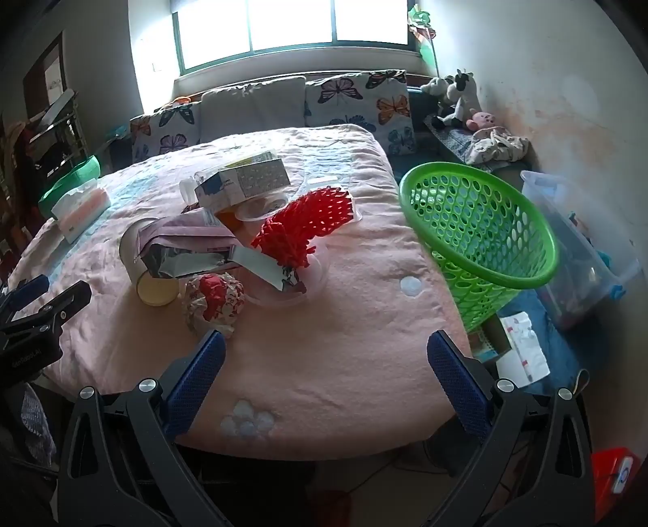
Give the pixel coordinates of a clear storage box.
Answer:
(583, 251)

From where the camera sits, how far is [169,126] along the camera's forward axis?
1.026m

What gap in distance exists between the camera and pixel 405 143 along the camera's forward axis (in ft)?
3.856

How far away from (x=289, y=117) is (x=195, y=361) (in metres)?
1.271

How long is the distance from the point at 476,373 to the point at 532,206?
16.16 inches

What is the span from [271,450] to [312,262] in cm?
18.0

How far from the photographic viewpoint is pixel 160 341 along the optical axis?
0.628 feet

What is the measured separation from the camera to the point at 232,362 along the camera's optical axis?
18.1 centimetres

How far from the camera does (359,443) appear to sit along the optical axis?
0.468 feet

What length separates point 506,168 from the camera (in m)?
0.752

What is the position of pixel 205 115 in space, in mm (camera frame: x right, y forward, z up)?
(-649, 1067, 786)

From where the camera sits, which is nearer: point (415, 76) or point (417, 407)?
point (417, 407)

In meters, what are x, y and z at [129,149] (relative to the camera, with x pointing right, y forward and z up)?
(-1.254, 1.102, 0.715)

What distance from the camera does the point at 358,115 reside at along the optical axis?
3.554 ft

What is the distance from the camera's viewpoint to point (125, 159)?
1.142 metres

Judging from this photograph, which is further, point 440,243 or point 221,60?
point 221,60

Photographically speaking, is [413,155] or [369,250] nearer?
[369,250]

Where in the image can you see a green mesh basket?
(482,231)

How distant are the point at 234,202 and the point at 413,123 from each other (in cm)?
133.5
